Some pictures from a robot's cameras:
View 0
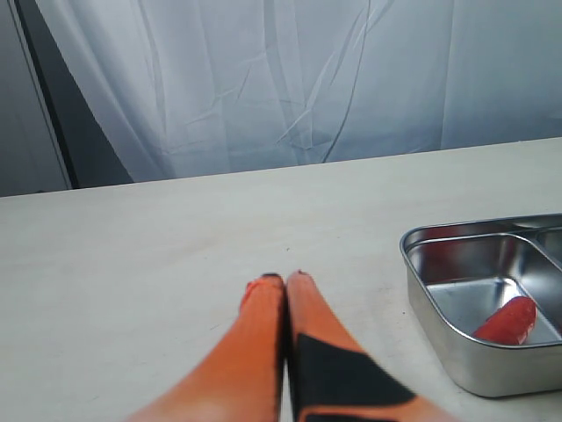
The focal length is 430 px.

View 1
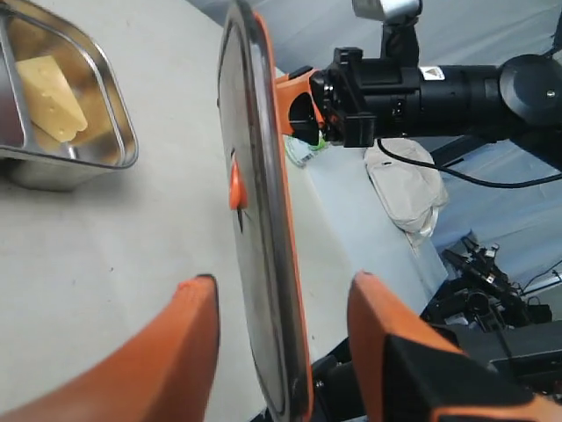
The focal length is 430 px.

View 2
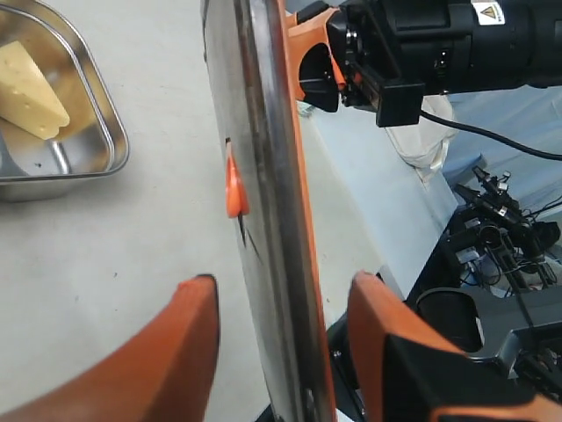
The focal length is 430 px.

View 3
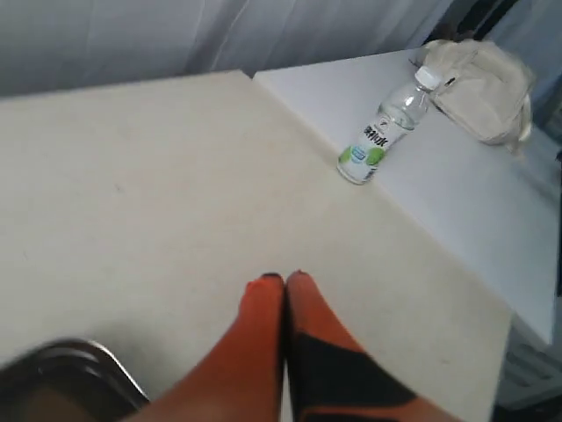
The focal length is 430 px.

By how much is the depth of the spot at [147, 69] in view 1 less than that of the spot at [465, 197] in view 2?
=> 870mm.
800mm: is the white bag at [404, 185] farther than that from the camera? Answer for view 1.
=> Yes.
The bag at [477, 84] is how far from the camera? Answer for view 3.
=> 1336mm.
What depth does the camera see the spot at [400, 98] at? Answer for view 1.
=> 327mm.
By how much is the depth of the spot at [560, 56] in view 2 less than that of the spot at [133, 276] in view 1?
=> 106mm.
